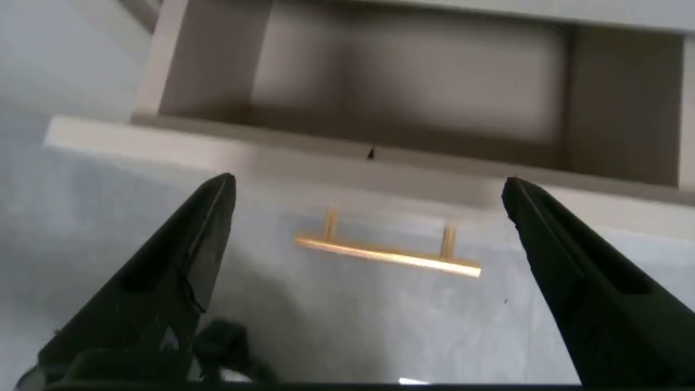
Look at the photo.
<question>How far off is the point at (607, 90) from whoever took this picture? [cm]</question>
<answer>The depth is 28.3 cm.</answer>
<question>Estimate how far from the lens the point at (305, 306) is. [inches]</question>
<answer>Looks like 28.0 in.</answer>
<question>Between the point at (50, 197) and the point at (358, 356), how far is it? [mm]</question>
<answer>They're about 738 mm apart.</answer>
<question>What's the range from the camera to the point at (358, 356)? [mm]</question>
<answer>699 mm from the camera.</answer>
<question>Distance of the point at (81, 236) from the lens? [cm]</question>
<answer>It's roughly 74.3 cm from the lens.</answer>
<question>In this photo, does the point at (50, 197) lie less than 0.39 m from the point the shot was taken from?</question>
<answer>no</answer>
